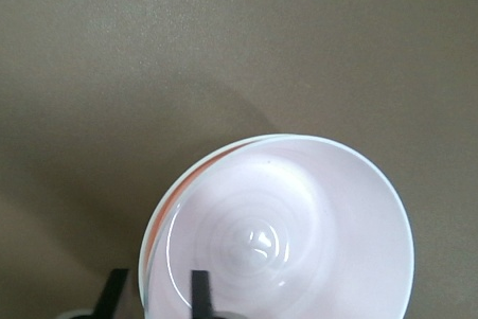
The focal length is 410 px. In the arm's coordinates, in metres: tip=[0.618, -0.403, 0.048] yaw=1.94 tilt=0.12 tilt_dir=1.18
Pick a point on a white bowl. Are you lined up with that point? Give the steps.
White bowl: pixel (153, 246)
Going straight down, the gripper lands at: (158, 266)
Error right in the picture ~ -0.002 m
Error up in the picture ~ 0.007 m
Picture right, in the arm's axes = (cos(yaw), sin(yaw)) = (cos(1.94), sin(1.94)) = (-0.361, 0.933)
Picture up, in the arm's axes = (-sin(yaw), cos(yaw)) = (-0.933, -0.361)
Move = error right * picture right + error up * picture up = -0.002 * (-0.361, 0.933) + 0.007 * (-0.933, -0.361) = (-0.006, -0.004) m
New position = tip + move = (0.618, -0.403) + (-0.006, -0.004) = (0.612, -0.407) m
Distance to move = sqrt((-0.006)**2 + (-0.004)**2) = 0.007 m
Lined up (within 0.02 m)? 0.007 < 0.02, so yes
